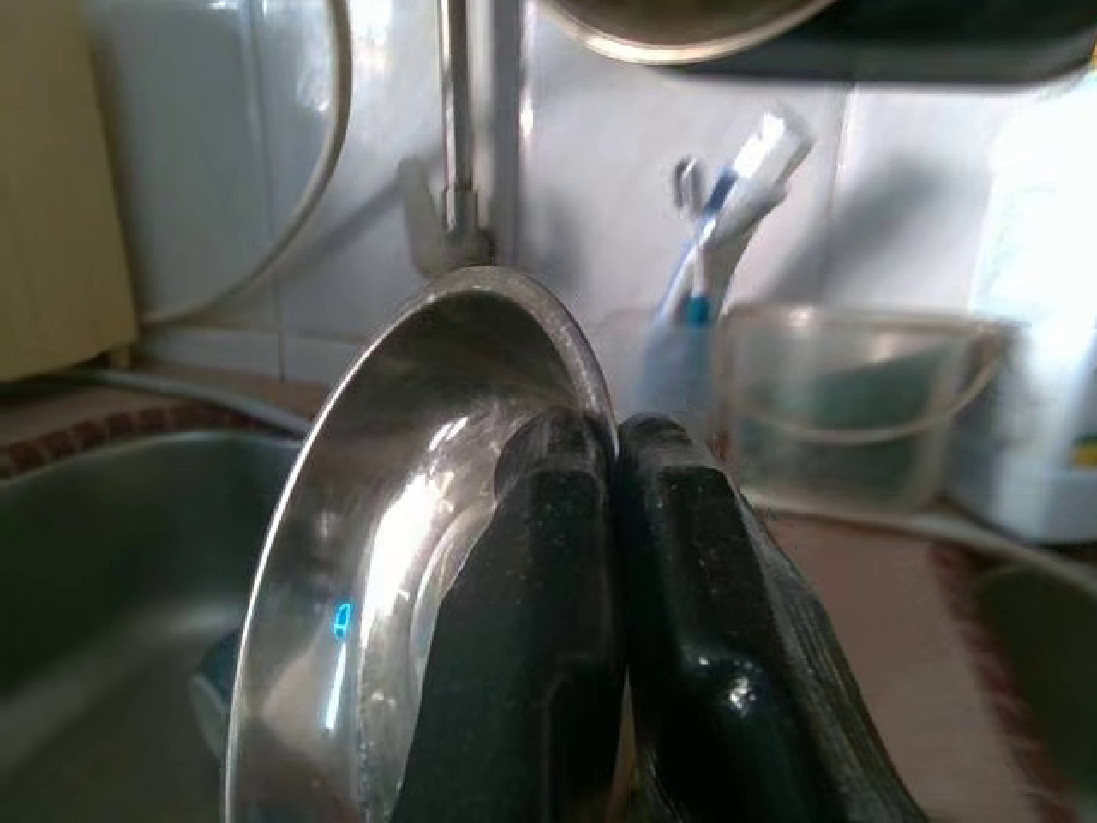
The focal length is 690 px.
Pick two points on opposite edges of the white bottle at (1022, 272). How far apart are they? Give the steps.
Real span ≈ 20.7 cm
Opposite edges: (1022, 112), (1022, 537)
Span in pixels = 537 − 112 = 425 px
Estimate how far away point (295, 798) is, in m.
0.178
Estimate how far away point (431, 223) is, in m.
0.383
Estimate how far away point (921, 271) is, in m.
0.380
